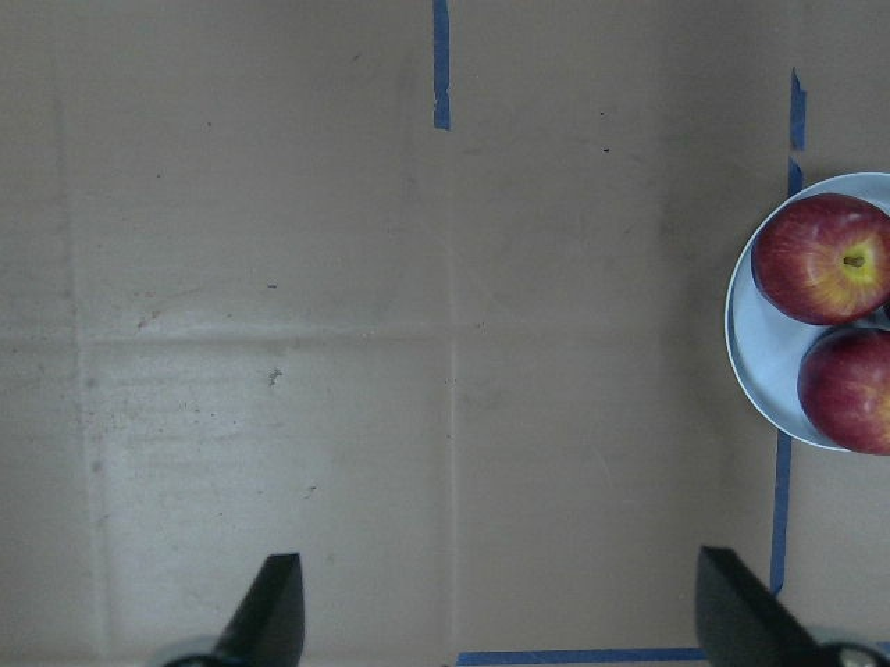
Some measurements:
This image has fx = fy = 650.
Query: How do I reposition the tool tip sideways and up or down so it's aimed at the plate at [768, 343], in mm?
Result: 200 to the right, 24 up
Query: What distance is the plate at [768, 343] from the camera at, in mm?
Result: 431
